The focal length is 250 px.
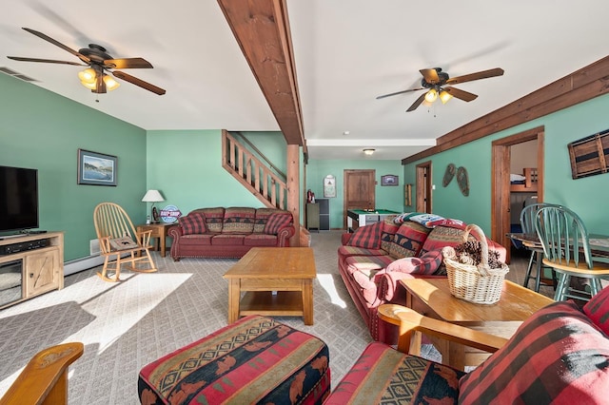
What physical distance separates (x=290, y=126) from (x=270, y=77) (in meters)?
1.54

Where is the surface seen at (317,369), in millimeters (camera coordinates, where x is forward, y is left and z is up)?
(1040, -54, -707)

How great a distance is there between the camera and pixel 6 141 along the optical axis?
9.22 feet

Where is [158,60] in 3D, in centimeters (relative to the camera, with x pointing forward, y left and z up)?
(243, 145, 141)

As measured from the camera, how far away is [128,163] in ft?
15.1

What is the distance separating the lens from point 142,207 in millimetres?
4977

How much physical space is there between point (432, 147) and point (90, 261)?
7.04 m

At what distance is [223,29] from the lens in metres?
1.97

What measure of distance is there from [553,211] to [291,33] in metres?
2.63

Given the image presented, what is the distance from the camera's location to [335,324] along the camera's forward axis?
2.06 m

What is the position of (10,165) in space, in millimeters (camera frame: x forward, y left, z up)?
(2877, 3440, 429)

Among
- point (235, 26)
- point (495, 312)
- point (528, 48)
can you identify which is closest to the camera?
point (495, 312)

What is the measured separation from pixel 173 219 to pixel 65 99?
7.92 ft

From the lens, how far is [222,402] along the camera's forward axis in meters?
0.83

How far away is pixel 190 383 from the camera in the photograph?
895mm

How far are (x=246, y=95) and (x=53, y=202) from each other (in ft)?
9.78

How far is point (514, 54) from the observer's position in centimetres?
232

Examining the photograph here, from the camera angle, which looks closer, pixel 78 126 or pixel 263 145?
pixel 78 126

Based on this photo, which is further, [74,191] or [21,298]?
[74,191]

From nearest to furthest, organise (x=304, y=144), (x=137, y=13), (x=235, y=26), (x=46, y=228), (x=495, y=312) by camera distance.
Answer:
(x=495, y=312) → (x=235, y=26) → (x=137, y=13) → (x=46, y=228) → (x=304, y=144)

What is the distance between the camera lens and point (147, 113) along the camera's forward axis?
405cm

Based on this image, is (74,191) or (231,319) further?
(74,191)

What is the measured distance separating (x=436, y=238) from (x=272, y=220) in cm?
305
